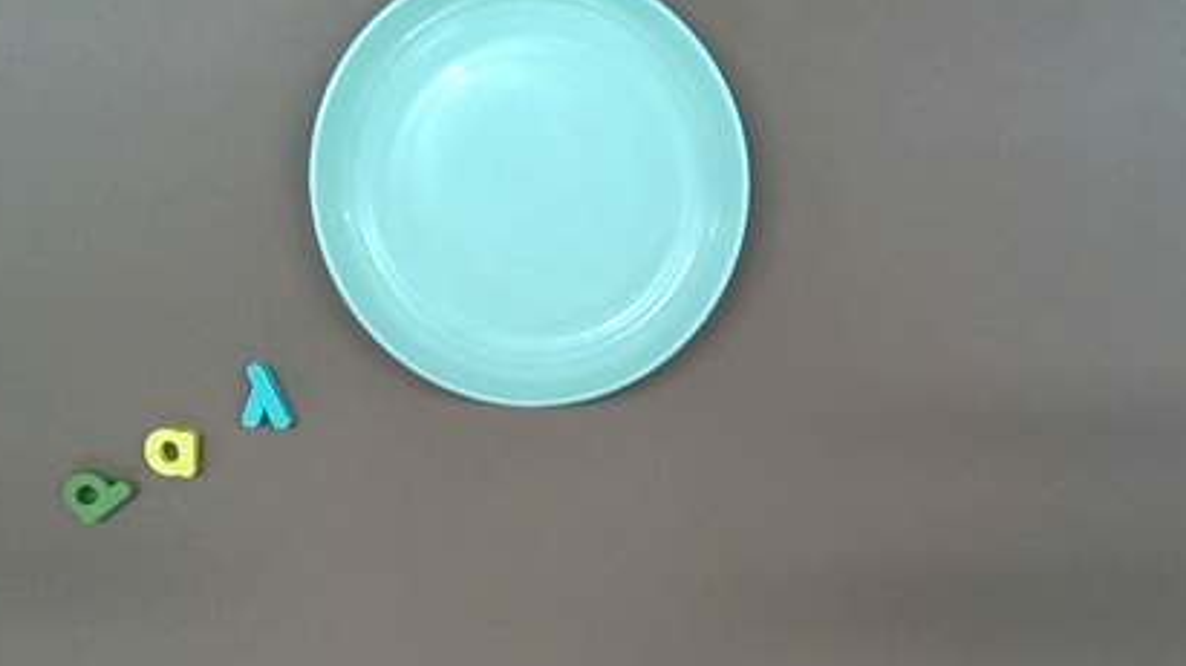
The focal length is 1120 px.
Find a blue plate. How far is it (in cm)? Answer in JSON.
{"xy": [529, 162], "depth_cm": 51.8}
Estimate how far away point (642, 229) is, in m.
0.53
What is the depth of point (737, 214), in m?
0.51
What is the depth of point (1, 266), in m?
0.54
